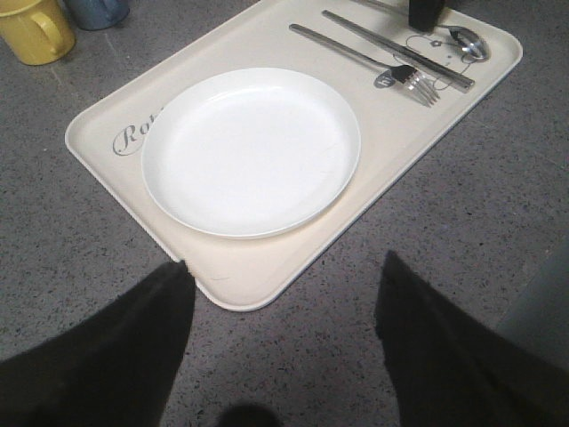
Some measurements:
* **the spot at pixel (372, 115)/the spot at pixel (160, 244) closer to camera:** spot at pixel (160, 244)
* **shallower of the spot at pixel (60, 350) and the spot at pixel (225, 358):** spot at pixel (60, 350)
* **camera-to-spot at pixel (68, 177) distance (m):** 0.391
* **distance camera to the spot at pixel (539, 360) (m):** 0.076
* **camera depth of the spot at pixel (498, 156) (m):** 0.359
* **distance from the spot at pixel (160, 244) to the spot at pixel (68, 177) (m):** 0.127
